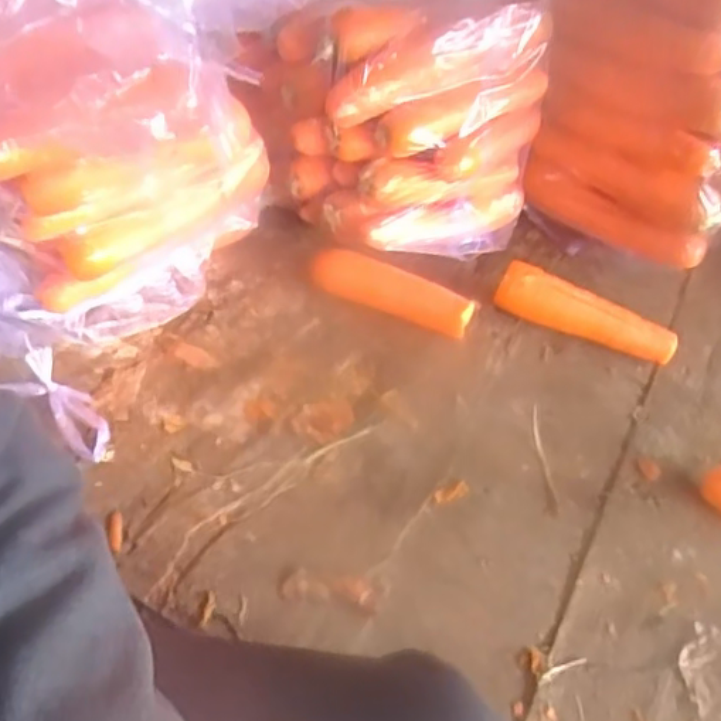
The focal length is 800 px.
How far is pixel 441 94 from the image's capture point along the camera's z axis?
2.409 feet

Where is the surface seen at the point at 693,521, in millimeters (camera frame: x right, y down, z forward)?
(260, 126, 635)

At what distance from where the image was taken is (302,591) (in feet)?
1.802

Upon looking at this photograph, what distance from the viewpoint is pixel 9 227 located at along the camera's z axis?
620mm

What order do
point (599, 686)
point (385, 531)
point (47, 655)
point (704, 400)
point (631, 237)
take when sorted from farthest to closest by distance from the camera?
point (631, 237)
point (704, 400)
point (385, 531)
point (599, 686)
point (47, 655)

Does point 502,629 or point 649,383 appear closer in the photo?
point 502,629

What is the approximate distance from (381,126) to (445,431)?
11.66 inches

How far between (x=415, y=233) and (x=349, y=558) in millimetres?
356

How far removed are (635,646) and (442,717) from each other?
0.217 meters

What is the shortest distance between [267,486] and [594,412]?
29.9cm

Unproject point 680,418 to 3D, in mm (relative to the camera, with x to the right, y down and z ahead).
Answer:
(283, 51, 716)

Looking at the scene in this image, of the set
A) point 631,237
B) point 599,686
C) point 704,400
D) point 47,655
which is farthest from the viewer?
point 631,237

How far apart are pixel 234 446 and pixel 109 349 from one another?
155 mm

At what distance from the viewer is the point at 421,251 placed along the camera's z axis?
0.793 m

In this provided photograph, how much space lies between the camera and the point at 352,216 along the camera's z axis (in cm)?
78.5

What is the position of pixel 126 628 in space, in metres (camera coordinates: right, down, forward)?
(-0.092, 0.105, 0.312)

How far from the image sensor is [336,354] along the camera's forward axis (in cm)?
71.8

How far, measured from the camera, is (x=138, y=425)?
64.4 cm

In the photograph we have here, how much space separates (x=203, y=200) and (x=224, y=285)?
4.22 inches

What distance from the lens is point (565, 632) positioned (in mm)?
558

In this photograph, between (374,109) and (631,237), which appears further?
(631,237)

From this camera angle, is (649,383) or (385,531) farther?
(649,383)

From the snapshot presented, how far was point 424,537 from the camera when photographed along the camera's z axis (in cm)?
59.9
